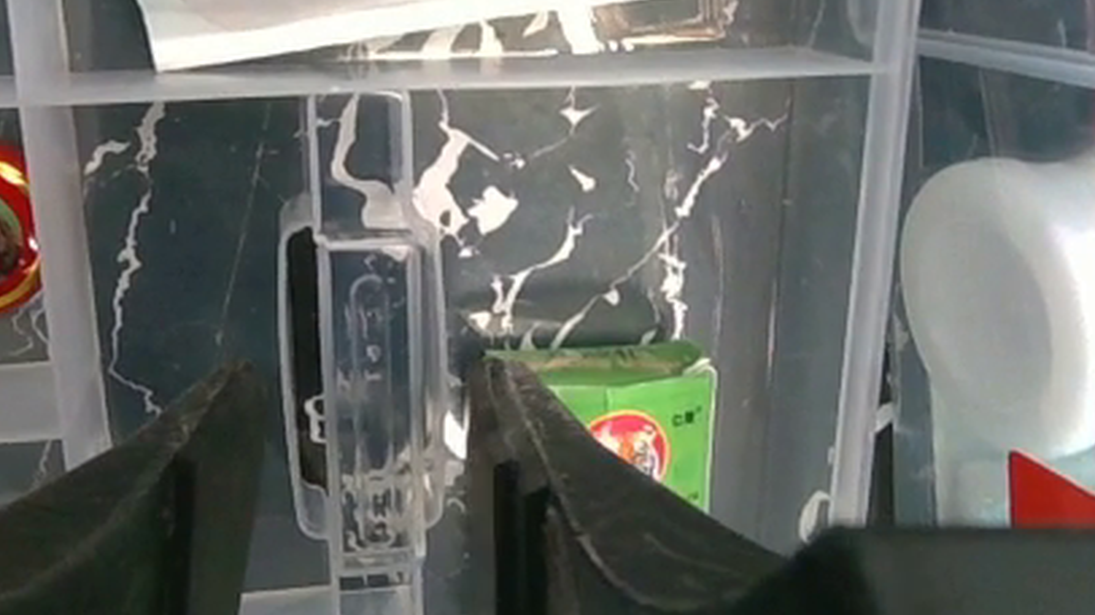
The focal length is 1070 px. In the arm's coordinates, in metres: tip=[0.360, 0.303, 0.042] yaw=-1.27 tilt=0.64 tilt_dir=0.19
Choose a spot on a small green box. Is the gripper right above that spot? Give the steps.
Small green box: pixel (643, 397)
Where the gripper would land: (353, 325)
Error right in the picture: about 0.042 m
Error up in the picture: about -0.006 m
Picture right, in the arm's axes = (cos(yaw), sin(yaw)) = (cos(-1.27), sin(-1.27)) = (0.296, -0.955)
Picture up, in the arm's axes = (-sin(yaw), cos(yaw)) = (0.955, 0.296)
Move = error right * picture right + error up * picture up = 0.042 * (0.296, -0.955) + (-0.006) * (0.955, 0.296) = (0.007, -0.042) m
New position = tip + move = (0.360, 0.303) + (0.007, -0.042) = (0.367, 0.261) m
Length of the move = sqrt(0.007^2 + (-0.042)^2) = 0.043 m
Lined up (within 0.02 m)? 0.043 >= 0.02, so no
